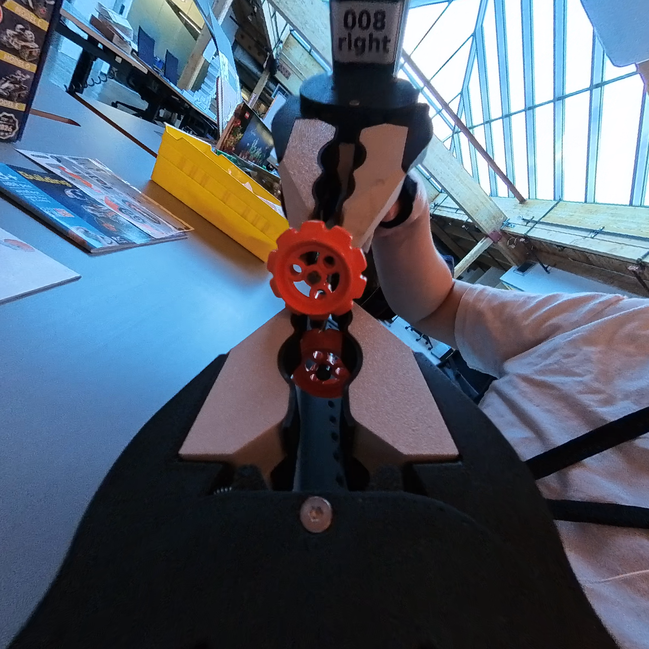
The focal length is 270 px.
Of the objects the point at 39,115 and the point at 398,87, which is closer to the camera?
the point at 398,87

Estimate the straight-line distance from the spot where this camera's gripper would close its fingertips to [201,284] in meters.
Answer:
0.262

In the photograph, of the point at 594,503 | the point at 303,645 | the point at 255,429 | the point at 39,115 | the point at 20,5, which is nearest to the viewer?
the point at 303,645

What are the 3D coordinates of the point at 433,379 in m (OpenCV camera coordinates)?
(0.034, 0.017, 0.084)

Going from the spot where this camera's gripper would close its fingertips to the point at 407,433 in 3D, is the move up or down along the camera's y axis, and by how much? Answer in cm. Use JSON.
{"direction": "down", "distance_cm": 4.2}

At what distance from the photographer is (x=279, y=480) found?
0.208 metres

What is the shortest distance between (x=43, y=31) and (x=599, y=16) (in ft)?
8.804

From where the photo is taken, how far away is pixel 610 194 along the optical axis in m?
4.920

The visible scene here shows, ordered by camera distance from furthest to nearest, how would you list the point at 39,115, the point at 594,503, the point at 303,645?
the point at 39,115
the point at 594,503
the point at 303,645

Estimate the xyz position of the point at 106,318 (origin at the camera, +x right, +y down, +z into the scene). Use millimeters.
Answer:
(-175, -4, 219)

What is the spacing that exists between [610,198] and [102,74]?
8298 millimetres

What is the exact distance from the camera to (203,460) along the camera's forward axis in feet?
0.208

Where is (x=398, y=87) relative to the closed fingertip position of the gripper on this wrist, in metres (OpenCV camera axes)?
(0.046, -0.131, 0.014)

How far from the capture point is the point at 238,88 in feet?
4.125

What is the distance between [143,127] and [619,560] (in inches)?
50.19

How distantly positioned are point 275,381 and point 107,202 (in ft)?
1.356

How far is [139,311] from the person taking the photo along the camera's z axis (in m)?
0.249

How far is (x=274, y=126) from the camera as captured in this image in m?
0.155

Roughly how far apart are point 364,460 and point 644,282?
255.94 inches

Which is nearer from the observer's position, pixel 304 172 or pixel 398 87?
pixel 304 172

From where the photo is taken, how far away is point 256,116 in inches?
40.67

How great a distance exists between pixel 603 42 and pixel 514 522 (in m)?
2.890

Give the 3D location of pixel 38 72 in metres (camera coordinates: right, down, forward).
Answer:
(-0.308, -0.271, 0.293)

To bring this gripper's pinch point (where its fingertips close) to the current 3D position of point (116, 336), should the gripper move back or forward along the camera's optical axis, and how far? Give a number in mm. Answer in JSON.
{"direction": "forward", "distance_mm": 60}

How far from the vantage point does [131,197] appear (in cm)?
40.6

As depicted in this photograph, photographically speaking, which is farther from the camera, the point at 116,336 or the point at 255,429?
the point at 116,336

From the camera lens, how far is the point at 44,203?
0.873ft
